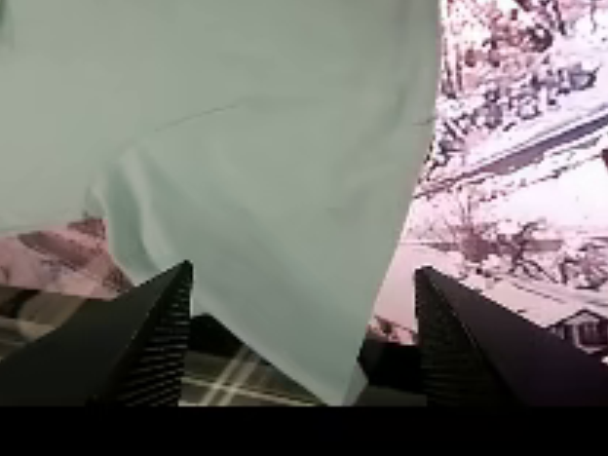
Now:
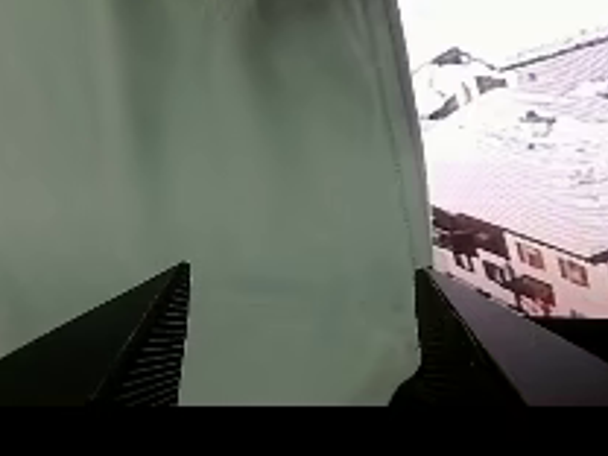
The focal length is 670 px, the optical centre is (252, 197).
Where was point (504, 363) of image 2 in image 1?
on the gripper
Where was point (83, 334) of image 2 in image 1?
on the gripper
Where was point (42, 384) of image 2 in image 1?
on the gripper
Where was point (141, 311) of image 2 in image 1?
on the gripper
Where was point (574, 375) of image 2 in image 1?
on the gripper
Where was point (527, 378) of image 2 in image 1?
on the gripper
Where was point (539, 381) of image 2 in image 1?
on the gripper
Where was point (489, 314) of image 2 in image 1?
on the gripper
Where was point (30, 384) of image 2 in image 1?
on the gripper
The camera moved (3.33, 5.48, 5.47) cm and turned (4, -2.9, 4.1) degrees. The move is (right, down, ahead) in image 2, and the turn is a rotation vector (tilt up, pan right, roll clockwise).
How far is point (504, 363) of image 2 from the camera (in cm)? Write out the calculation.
Match in image 1: it moves with the camera, so can't triangulate
Depth ≈ 12.9 cm
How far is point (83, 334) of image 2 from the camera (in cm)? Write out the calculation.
Match in image 1: it moves with the camera, so can't triangulate
Depth ≈ 12.9 cm
